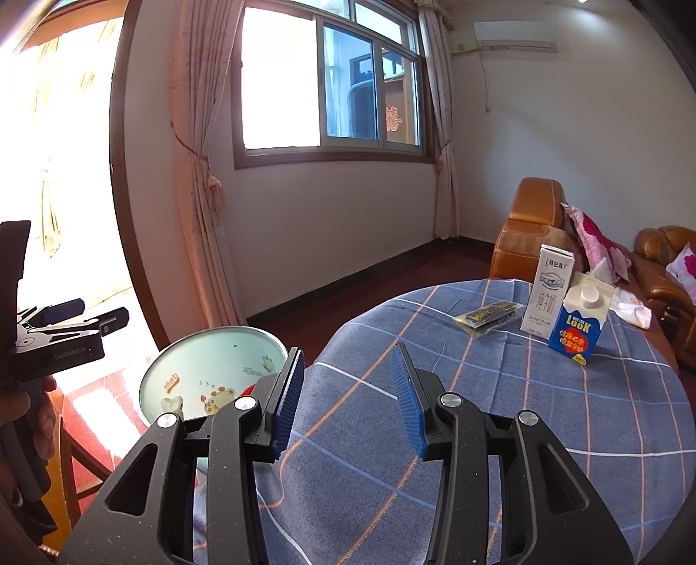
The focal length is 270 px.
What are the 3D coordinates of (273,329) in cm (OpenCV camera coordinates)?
(-39.5, 24.8, 144.9)

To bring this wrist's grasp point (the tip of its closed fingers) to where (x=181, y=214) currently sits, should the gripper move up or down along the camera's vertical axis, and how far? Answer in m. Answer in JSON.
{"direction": "up", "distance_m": 0.317}

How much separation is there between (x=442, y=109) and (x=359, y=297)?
6.085 feet

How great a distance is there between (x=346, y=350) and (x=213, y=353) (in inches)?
9.12

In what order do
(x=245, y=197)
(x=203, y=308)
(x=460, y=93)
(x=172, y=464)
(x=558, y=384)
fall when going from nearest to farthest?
1. (x=172, y=464)
2. (x=558, y=384)
3. (x=203, y=308)
4. (x=245, y=197)
5. (x=460, y=93)

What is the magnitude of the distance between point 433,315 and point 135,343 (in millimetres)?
1760

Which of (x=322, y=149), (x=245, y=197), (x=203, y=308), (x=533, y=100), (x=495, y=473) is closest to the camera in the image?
(x=495, y=473)

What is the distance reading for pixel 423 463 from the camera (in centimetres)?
18.2

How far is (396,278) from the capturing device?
79.43 inches

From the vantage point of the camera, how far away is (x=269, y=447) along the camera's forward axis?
0.205ft

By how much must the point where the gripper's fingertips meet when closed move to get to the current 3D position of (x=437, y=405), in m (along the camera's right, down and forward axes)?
(0.028, 0.001, -0.056)

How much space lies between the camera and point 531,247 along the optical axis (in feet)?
3.080

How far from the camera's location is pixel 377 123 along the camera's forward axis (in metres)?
1.690

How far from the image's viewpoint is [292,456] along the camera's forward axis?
0.611ft

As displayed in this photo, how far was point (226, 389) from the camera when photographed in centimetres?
42.5

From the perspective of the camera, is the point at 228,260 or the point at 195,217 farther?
the point at 228,260

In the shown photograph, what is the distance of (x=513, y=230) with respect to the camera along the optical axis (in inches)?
40.66

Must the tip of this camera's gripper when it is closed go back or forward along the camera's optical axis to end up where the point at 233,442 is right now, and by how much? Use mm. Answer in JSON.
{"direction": "back", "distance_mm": 72}

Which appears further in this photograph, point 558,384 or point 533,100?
point 533,100

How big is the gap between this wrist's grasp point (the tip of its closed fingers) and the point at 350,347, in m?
0.202

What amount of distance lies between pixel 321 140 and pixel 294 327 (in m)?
1.102

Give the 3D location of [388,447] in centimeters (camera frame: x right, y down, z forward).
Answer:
(3.8, 14.0, 20.0)

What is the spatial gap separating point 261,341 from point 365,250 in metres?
1.548

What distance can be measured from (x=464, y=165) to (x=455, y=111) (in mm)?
588

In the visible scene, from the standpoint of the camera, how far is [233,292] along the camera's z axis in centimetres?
111.4

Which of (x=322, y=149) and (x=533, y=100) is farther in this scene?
(x=533, y=100)

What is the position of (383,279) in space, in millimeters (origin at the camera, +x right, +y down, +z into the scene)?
(294, -41, 2005)
